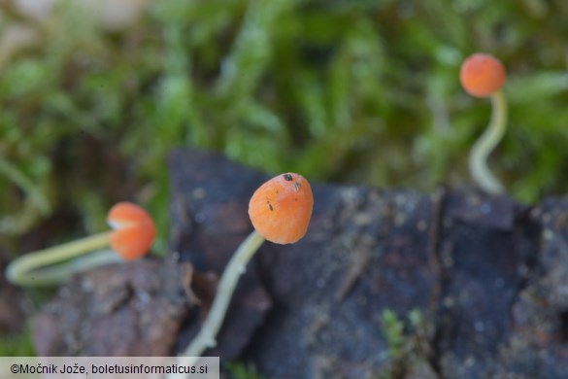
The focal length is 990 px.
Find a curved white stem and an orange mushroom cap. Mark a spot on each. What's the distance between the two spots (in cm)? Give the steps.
Curved white stem: at (221, 301), depth ≈ 12.3 cm
Orange mushroom cap: at (282, 208), depth ≈ 10.8 cm
Difference in the image plane ≈ 1.4 cm
Depth difference = 12.3 - 10.8 = 1.5 cm
Total distance = sqrt(difference in the image plane^2 + depth difference^2) = sqrt(1.4^2 + 1.5^2) = 2.1 cm
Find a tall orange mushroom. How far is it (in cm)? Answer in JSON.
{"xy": [272, 225], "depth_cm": 10.9}
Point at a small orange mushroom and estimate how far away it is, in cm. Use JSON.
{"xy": [72, 253], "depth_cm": 13.3}
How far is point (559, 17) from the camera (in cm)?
16.6
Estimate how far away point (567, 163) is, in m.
0.16
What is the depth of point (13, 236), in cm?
15.2
